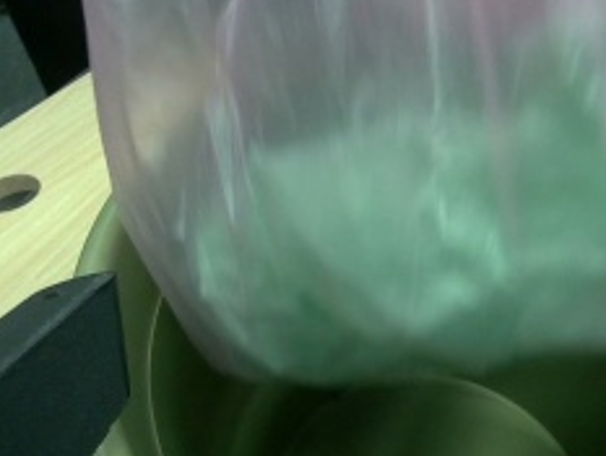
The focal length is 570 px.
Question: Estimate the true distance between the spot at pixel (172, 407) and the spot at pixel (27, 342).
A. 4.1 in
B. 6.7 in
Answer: A. 4.1 in

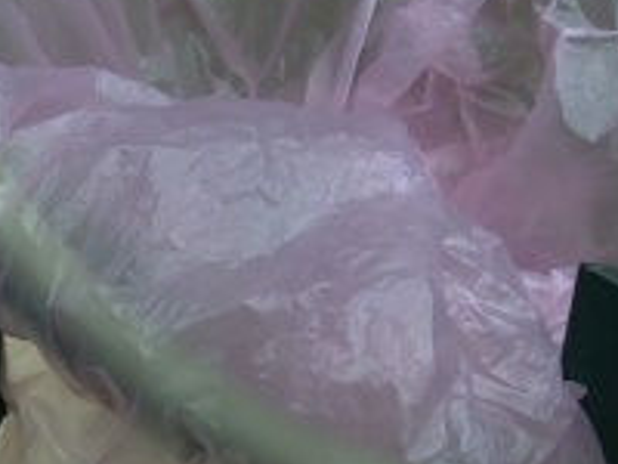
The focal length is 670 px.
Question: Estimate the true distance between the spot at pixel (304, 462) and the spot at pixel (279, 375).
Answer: 0.4 in

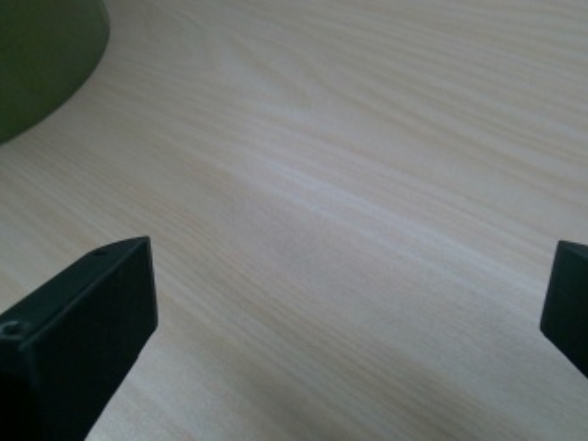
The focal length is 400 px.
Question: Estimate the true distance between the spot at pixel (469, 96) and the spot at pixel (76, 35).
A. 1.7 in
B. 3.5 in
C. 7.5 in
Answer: C. 7.5 in

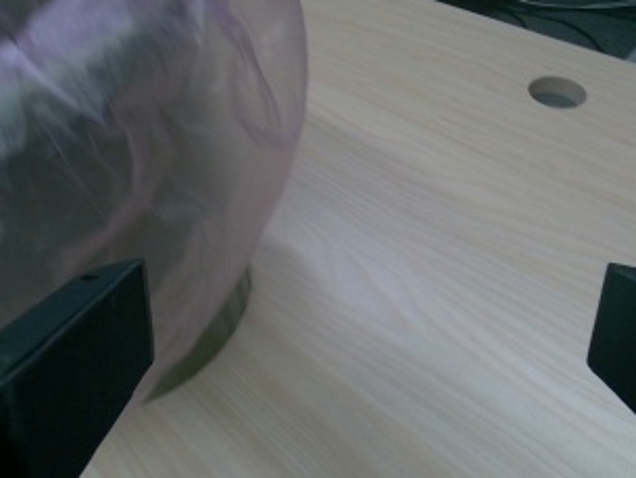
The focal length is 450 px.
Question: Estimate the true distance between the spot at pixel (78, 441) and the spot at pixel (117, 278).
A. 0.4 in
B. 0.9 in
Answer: B. 0.9 in

